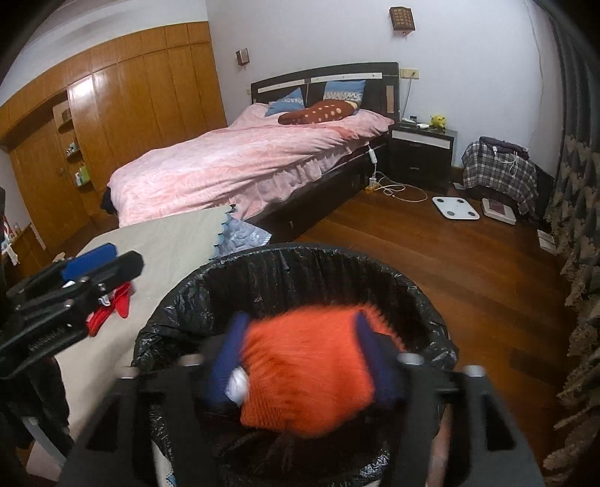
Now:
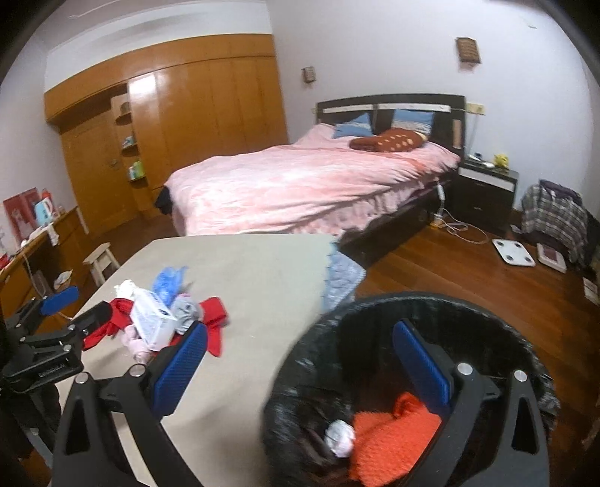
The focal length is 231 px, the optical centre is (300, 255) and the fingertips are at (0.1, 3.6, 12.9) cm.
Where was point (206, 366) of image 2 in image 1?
[111, 324]
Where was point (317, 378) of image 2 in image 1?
[178, 321]
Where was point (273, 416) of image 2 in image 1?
[137, 348]
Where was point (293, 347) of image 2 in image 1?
[164, 297]
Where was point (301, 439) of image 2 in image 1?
[155, 367]
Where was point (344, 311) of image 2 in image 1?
[210, 266]
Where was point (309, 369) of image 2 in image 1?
[170, 313]
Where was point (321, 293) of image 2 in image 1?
[210, 256]
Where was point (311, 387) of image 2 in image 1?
[171, 328]
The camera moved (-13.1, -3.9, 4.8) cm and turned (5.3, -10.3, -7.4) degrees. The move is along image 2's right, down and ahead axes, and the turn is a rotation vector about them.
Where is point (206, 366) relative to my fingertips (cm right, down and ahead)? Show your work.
Match in image 1: (111, 324)
Lens distortion: significant, but it mostly cancels in the depth
Corrected for the turn = (111, 324) rotated by (-5.3, 10.3, 7.4) degrees = (161, 318)
Parallax in y = 318 - 366 = -48 px
Pixels from centre = 318 - 255 = 63 px
Depth = (focal length * move down - pixels from centre * move ahead) / parallax = (231 * (-3.9) - 63 * 4.8) / (-48) = (-900.9 - 302.4) / (-48) = -1203.3 / (-48) = 25.1 cm
Right of the camera ≈ -11.8 cm
Down from the camera ≈ 14.2 cm
From the fingertips = (right, down, depth) - fingertips = (-11.8, 14.2, 25.1) - (0.1, 3.6, 12.9) = (-11.9, 10.6, 12.2) cm
If I closed now, would that point be between the fingertips? no
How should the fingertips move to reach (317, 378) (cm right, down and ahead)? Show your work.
Match in image 1: (178, 321)
Lens distortion: too large to triangulate
Estimated depth ≈ 21.4 cm
Right of the camera ≈ 1.7 cm
Down from the camera ≈ 12.8 cm
From the fingertips = (right, down, depth) - fingertips = (1.7, 12.8, 21.4) - (0.1, 3.6, 12.9) = (1.6, 9.2, 8.5) cm
If I closed now, would that point be between the fingertips? no
